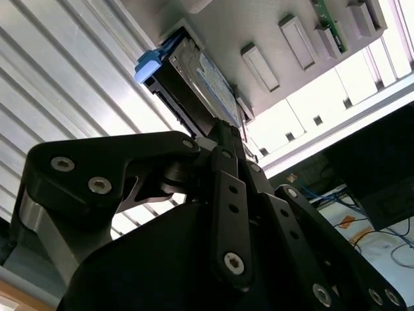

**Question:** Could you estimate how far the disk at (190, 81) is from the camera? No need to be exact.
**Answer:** 6 in, roughly.

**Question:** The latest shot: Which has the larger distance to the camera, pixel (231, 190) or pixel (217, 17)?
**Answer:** Pixel (217, 17) is the farther one.

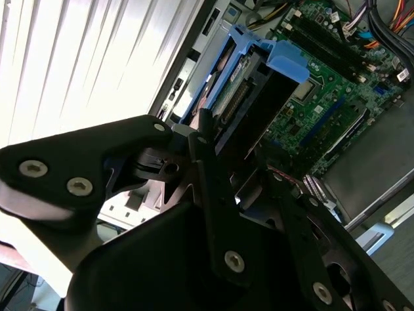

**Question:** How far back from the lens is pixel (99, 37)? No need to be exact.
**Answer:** Looks like 16 in.

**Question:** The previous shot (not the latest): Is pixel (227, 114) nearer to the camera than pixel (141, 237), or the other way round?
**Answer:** It's pixel (141, 237).

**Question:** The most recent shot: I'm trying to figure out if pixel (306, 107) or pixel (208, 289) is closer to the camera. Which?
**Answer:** Closer: pixel (208, 289)

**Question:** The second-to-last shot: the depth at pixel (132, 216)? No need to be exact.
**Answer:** Depth: 17 in.

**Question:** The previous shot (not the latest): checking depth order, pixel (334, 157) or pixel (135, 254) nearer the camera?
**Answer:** It's pixel (135, 254).

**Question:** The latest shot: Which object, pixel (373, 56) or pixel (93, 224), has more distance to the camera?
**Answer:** Probably pixel (373, 56).

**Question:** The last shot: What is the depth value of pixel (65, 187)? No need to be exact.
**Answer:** It's roughly 3 in from the lens.

